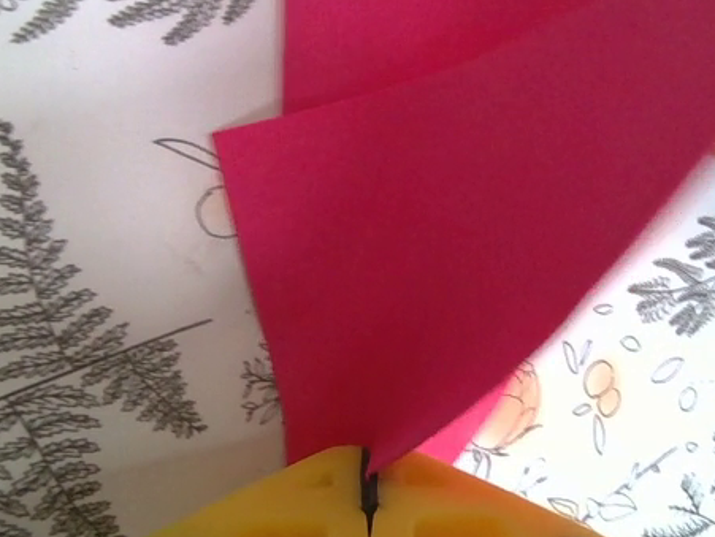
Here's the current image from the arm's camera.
Operator: How far does the surface at (181, 346) lie from the point of view of this shot?
[A] 4 inches [B] 2 inches
Robot: A
Operator: For this image, determine the depth of the surface at (214, 49).
[A] 5 inches [B] 4 inches
Robot: B
Operator: How far away does the surface at (229, 365) sit from the point where this was shot?
[A] 4 inches [B] 2 inches
Robot: A
Operator: Which is further off, the surface at (652, 311) or the surface at (154, 418)?
[A] the surface at (154, 418) [B] the surface at (652, 311)
Robot: B
Operator: need distance the surface at (289, 420) to the surface at (652, 311)
[A] 4 inches [B] 2 inches
Robot: A
Operator: Let me know whether the surface at (300, 68) is farther from the camera than 7 inches.
[A] No [B] Yes
Robot: A
